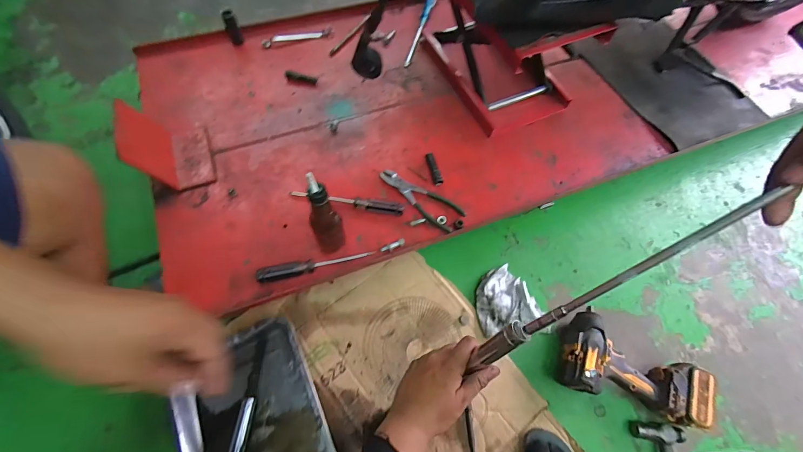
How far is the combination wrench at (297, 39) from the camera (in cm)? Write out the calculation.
Opposite edges: (261, 43), (332, 30)
True size across the view ~ 19.4 cm
Apparent size = sqrt((332 - 261)**2 + (43 - 30)**2) = 72 px
Focal length ~ 340 px
Depth = focal length * true size / apparent size = 340 * 19.4 / 72 = 91.6 cm
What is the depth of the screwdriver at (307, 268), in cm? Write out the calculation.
Opposite edges: (255, 277), (374, 252)
True size across the view ~ 23.0 cm
Apparent size = sqrt((374 - 255)**2 + (277 - 252)**2) = 122 px
Depth = focal length * true size / apparent size = 340 * 23.0 / 122 = 64.1 cm
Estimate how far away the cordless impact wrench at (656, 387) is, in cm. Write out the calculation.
Opposite edges: (558, 335), (714, 419)
True size across the view ~ 36.5 cm
Apparent size = sqrt((714 - 558)**2 + (419 - 335)**2) = 177 px
Depth = focal length * true size / apparent size = 340 * 36.5 / 177 = 70.1 cm
